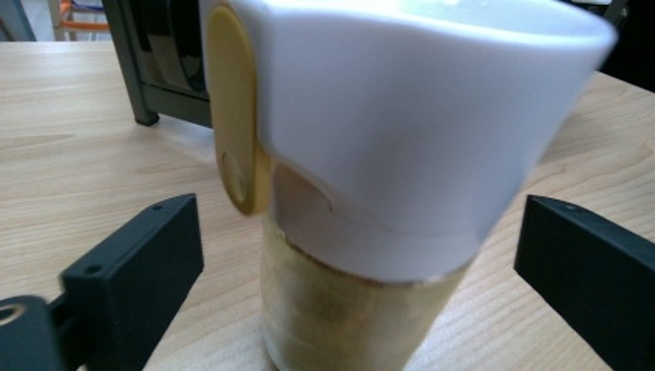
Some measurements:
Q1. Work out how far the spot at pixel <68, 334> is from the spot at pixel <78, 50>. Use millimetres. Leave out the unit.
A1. 458

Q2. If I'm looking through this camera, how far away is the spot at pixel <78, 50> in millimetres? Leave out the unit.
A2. 393

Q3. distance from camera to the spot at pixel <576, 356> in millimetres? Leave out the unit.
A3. 165

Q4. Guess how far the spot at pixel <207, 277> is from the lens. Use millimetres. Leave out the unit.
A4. 176

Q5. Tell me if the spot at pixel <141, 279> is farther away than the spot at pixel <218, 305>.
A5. no

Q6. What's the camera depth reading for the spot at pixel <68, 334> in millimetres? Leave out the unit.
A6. 56

